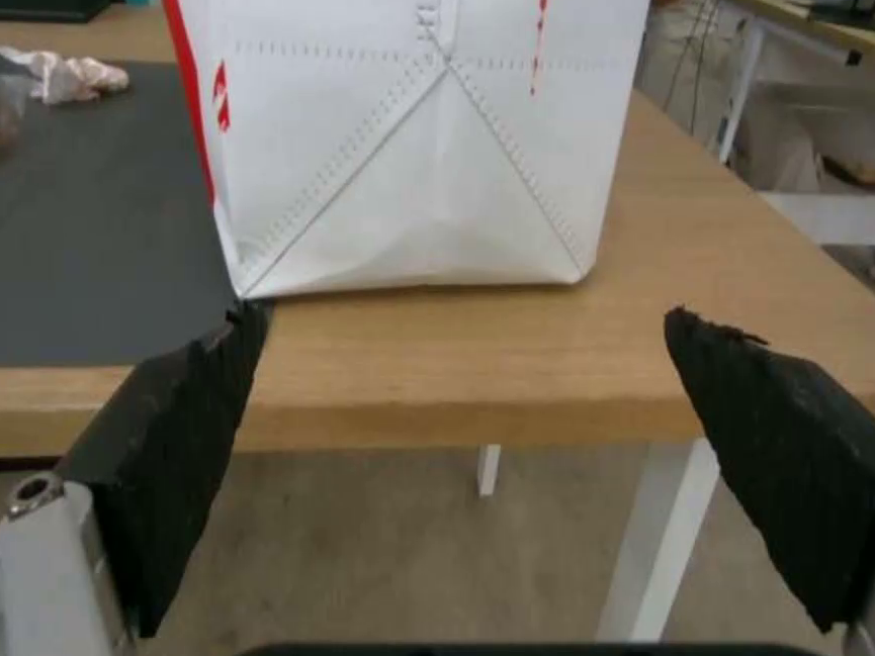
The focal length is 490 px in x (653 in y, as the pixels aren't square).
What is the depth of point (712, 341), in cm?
11.0
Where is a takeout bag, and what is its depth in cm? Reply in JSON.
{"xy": [409, 118], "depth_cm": 23.1}
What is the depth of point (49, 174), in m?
0.357
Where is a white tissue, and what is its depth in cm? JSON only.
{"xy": [79, 78], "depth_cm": 43.2}
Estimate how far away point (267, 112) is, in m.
0.227
